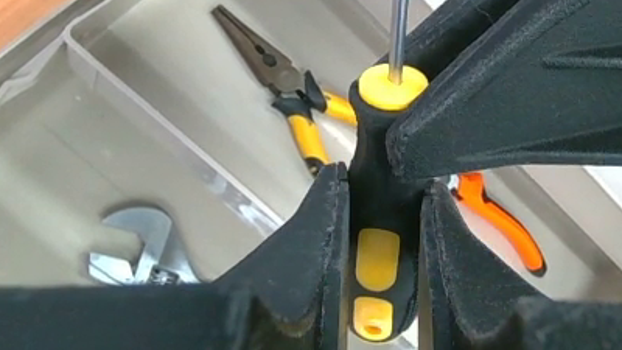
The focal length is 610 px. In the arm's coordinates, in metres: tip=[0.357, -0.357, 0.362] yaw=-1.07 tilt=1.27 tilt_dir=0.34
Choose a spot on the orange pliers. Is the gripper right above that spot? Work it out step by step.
Orange pliers: at (296, 89)
Spot straight below the gripper: (387, 185)
Offset right in the image ≈ 0.038 m, ignoring height (the point only appears left of the landing spot because of the viewpoint)
Offset up in the image ≈ 0.105 m
Image right, in the arm's axes = (cos(yaw), sin(yaw)) = (cos(-1.07), sin(-1.07)) = (0.480, -0.877)
Image up, in the arm's axes = (-sin(yaw), cos(yaw)) = (0.877, 0.480)
Move = offset right × image right + offset up × image up = 0.038 × (0.480, -0.877) + 0.105 × (0.877, 0.480) = (0.110, 0.017) m
New position = tip + move = (0.357, -0.357) + (0.110, 0.017) = (0.467, -0.340) m
Length of the move = √(0.110² + 0.017²) = 0.111 m
Lined up (within 0.02 m)? 0.111 ≥ 0.02, so no
